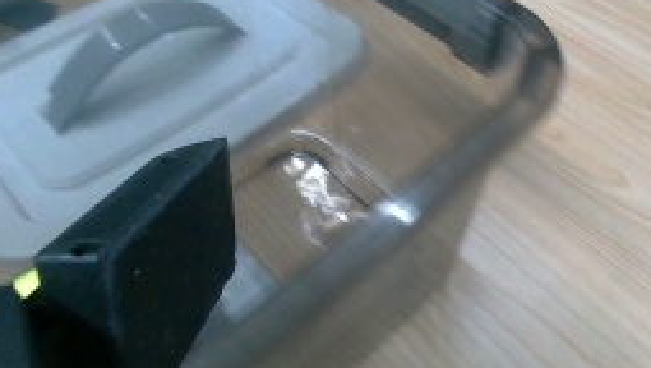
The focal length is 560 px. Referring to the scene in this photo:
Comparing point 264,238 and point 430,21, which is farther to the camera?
point 264,238

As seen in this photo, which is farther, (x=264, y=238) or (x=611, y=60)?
(x=611, y=60)

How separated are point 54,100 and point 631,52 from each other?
362 mm

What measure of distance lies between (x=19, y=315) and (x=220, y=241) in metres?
0.033

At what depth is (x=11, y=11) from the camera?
0.695 feet

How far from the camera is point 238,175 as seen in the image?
307mm

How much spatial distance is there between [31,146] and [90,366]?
296 millimetres

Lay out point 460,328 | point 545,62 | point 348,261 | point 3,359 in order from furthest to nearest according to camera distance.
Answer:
point 460,328
point 545,62
point 348,261
point 3,359

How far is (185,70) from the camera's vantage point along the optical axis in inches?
14.21

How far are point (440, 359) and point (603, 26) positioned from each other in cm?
26.3

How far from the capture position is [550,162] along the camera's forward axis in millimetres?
294

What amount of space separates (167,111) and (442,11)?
195mm

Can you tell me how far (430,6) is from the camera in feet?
0.671

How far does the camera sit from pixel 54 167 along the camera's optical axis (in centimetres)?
32.0

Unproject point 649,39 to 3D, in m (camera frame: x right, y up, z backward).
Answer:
(0.222, 0.099, -0.348)

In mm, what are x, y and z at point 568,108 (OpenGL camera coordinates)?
(146, 45, -316)

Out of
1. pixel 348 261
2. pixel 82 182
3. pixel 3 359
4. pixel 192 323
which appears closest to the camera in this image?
pixel 3 359

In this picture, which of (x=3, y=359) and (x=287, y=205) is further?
(x=287, y=205)

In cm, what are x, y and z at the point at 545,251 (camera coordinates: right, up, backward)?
(10.7, -3.3, -26.2)

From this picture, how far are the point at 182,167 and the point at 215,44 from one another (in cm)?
30.6

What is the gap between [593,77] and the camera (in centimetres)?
33.0

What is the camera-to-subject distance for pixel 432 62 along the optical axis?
22.4cm

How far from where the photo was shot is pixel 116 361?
0.227ft
